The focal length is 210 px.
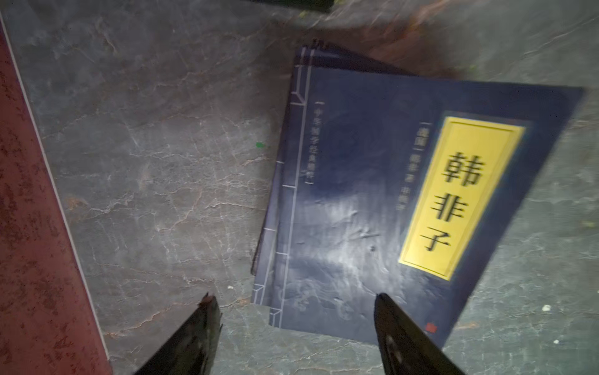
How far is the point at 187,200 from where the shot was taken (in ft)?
0.625

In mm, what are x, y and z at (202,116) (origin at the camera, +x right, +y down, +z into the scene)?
(-76, -52, 170)

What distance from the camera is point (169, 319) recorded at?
0.754ft

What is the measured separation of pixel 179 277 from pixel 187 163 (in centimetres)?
11.3

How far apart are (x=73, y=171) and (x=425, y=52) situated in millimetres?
306

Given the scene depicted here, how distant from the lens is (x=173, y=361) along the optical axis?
0.062 metres

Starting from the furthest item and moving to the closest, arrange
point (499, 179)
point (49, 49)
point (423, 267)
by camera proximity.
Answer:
point (49, 49), point (423, 267), point (499, 179)

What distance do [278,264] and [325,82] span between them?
12.7 cm

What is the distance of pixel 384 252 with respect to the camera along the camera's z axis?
5.65 inches

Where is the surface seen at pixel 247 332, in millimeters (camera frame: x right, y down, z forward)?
(-53, 149, 229)

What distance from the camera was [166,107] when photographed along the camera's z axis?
0.558ft

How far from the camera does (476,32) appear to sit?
145 mm

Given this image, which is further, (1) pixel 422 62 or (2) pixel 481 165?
(1) pixel 422 62

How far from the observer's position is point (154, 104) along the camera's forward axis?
17.0cm

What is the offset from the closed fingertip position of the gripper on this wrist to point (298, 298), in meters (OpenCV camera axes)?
(0.001, 0.035, 0.075)

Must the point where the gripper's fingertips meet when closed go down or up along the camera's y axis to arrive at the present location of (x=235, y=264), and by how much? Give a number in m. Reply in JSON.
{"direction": "down", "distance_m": 0.022}

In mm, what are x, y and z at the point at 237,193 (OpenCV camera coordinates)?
(-53, 6, 186)

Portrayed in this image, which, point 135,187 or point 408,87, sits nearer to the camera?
point 408,87

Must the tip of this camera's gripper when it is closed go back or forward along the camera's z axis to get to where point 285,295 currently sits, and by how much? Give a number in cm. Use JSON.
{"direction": "forward", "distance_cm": 7.5}

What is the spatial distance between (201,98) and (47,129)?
0.140 meters

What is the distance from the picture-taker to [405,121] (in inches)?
4.80

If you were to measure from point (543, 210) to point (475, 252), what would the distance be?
12.0 centimetres

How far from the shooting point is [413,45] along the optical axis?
14.9 centimetres

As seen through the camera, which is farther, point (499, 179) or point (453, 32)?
point (453, 32)

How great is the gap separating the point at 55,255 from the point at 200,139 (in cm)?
20.1

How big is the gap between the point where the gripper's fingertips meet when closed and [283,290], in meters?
0.081

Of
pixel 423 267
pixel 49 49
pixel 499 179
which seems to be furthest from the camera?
pixel 49 49
